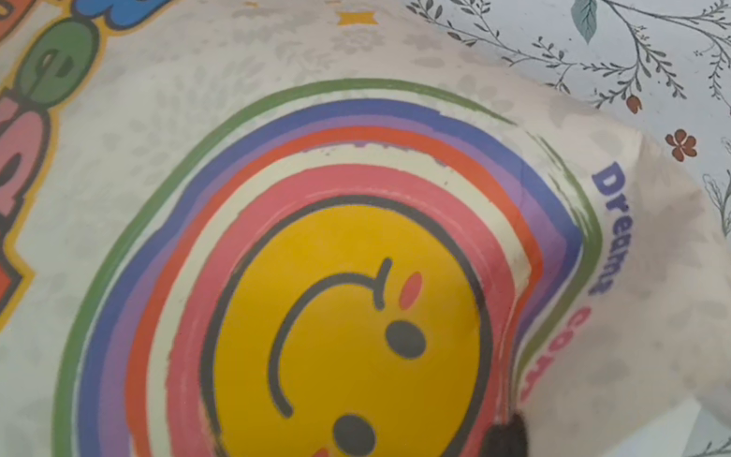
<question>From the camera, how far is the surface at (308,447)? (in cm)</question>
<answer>13.3</answer>
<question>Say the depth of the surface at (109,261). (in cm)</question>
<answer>16.1</answer>
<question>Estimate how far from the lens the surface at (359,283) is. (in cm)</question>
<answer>13.9</answer>
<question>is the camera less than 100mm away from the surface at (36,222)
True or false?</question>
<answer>False.</answer>
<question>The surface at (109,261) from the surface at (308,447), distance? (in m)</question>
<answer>0.062</answer>
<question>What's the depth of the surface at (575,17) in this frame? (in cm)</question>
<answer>32.6</answer>
